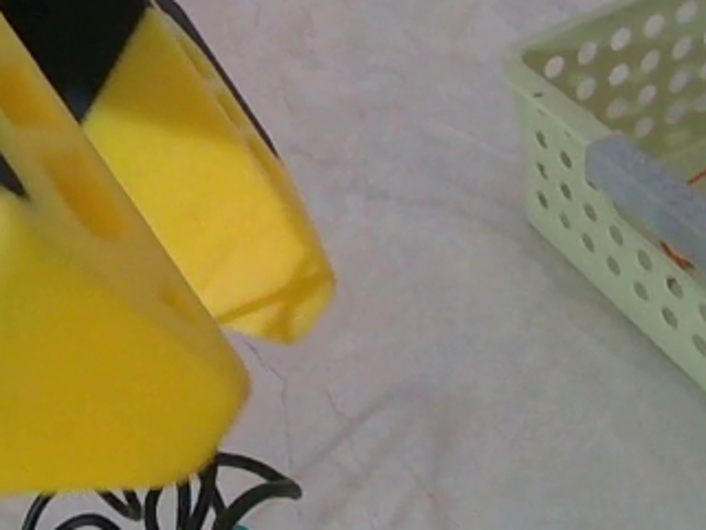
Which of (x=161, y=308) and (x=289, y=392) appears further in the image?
(x=289, y=392)

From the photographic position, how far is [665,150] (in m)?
0.402

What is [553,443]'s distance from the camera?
0.311 m

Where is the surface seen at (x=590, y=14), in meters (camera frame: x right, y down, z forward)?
(0.087, -0.094, 0.345)

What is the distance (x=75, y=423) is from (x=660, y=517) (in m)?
0.251

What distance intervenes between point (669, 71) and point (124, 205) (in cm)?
33.4

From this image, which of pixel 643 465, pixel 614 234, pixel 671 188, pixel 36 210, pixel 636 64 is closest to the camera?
pixel 36 210

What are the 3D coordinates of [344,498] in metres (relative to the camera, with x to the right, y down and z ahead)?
(-0.004, 0.081, 0.302)

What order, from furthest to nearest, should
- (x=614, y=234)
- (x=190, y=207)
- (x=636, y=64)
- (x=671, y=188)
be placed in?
(x=636, y=64) → (x=614, y=234) → (x=671, y=188) → (x=190, y=207)

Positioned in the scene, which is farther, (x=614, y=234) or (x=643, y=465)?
(x=614, y=234)

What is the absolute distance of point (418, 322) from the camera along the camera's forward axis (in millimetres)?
355

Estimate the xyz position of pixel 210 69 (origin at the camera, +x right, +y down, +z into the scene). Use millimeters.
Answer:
(-27, -36, 160)

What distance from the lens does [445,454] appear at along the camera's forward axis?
311 millimetres

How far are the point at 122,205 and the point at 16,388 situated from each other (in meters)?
0.023

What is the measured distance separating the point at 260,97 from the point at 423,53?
9.4 cm

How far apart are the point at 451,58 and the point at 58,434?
0.439 m

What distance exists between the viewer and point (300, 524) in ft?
0.968

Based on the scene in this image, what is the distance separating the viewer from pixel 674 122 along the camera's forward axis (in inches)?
15.53

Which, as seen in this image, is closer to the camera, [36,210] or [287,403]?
[36,210]

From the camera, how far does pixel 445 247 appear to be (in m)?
0.384

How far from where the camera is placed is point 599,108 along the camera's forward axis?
0.370 meters

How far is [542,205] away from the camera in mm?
366
